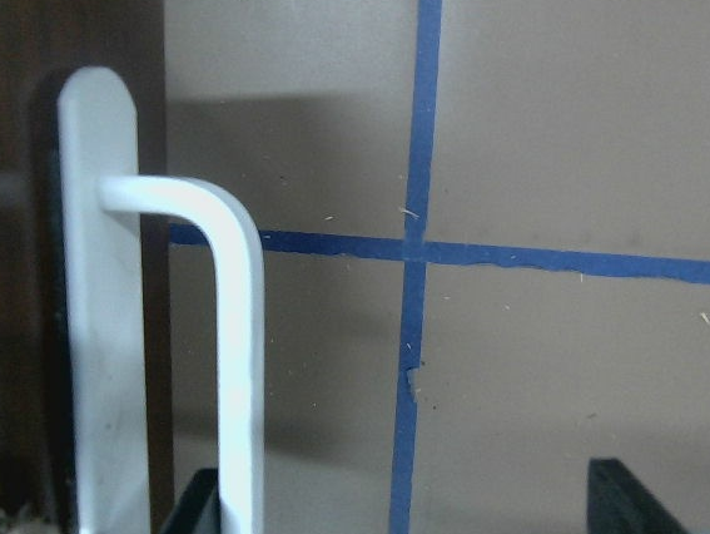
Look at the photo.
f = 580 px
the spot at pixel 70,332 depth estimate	0.145 meters
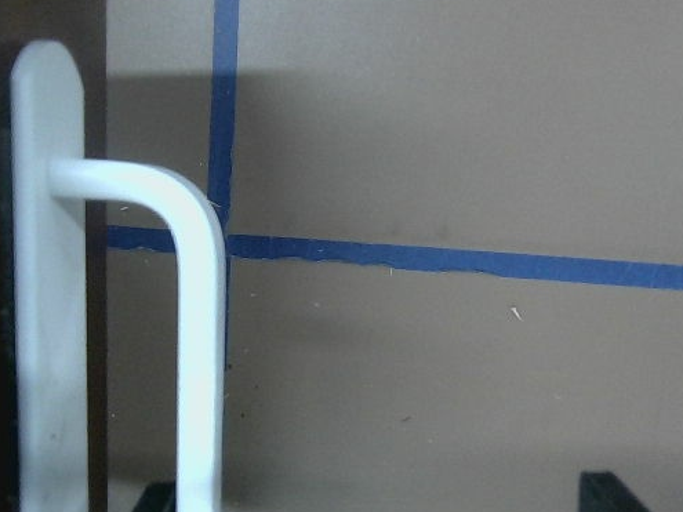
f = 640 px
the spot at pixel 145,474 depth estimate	0.279 meters
